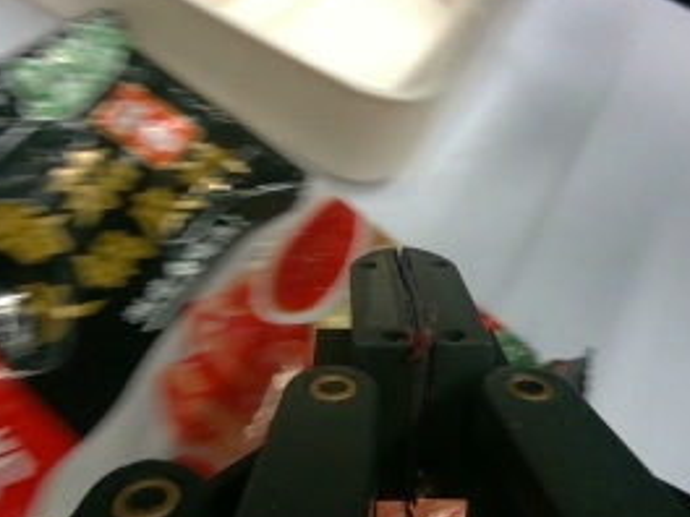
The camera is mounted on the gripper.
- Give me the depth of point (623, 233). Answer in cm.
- About 21.9 centimetres from the camera.
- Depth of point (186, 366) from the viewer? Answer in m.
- Estimated at 0.138 metres.
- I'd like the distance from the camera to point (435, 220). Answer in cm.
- That's 20.8 centimetres.
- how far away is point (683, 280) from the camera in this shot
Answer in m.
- That's 0.211 metres.
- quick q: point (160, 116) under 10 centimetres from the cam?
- No.
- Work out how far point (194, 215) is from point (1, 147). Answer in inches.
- Somewhere around 2.4 inches.
